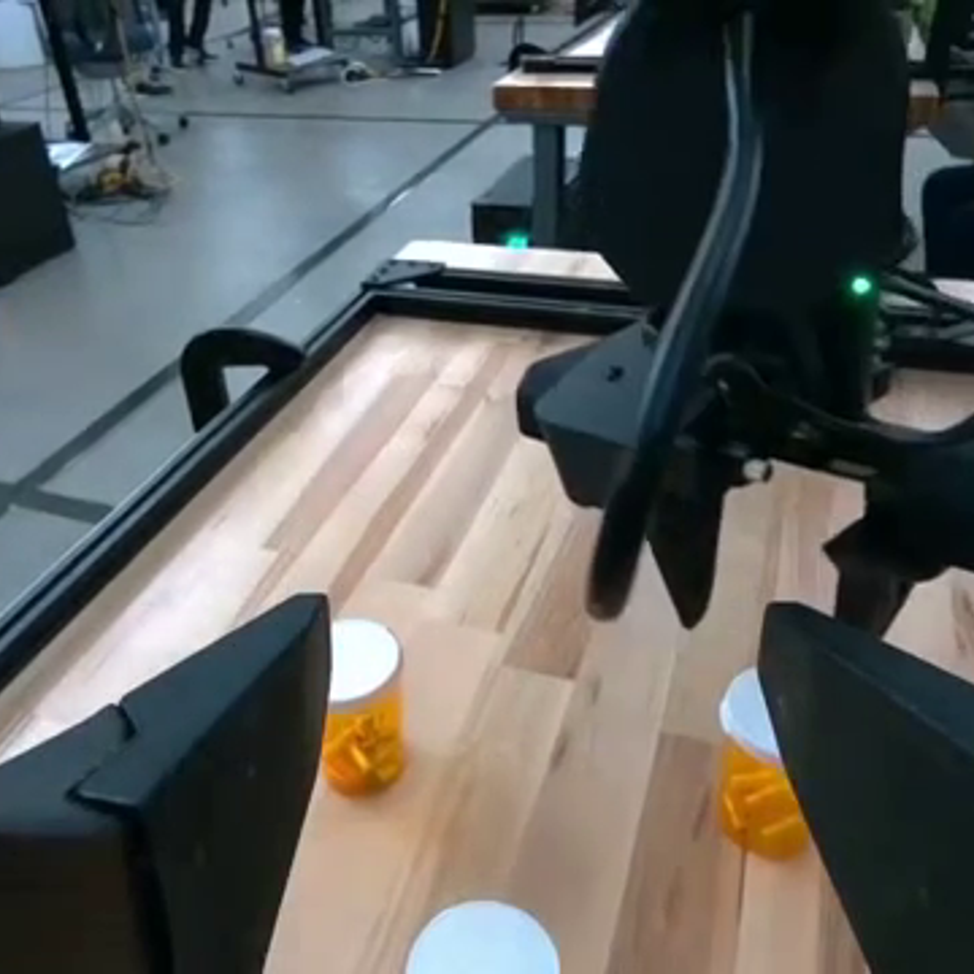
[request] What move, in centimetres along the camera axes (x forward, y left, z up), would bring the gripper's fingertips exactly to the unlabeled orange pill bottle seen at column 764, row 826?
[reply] 23.0, -10.1, -11.0
